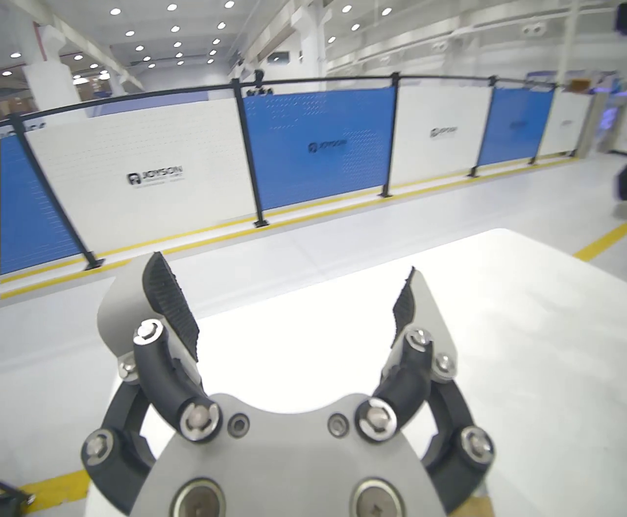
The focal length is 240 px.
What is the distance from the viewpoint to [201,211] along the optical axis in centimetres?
202.3

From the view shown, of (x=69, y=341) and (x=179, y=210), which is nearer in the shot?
(x=69, y=341)

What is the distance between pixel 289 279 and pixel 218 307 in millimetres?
468

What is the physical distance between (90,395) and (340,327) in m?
1.350

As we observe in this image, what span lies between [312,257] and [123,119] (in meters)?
1.604

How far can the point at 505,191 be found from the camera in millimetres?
2406

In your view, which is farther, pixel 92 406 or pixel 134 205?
pixel 134 205

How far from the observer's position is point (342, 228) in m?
2.010

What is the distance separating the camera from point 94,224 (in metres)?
1.764

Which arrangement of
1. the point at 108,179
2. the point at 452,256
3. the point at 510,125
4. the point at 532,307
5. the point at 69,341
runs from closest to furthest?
1. the point at 532,307
2. the point at 452,256
3. the point at 69,341
4. the point at 108,179
5. the point at 510,125

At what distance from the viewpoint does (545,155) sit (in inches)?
130.44

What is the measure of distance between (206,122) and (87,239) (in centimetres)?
132.8

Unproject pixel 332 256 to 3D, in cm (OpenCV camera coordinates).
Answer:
(26.2, -3.6, 170.0)

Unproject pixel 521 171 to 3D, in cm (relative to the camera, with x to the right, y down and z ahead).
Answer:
(298.1, -119.4, 290.2)

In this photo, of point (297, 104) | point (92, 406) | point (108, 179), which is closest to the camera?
point (92, 406)

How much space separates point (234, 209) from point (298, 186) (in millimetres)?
632

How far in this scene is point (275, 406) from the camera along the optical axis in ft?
1.029

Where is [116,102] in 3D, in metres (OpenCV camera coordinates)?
(-1.180, -1.046, 1.439)

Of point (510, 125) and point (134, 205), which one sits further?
point (510, 125)

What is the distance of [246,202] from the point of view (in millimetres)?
2123

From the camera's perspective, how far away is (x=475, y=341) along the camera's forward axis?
1.203 feet

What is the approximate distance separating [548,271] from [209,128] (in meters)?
2.021

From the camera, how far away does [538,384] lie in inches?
11.68
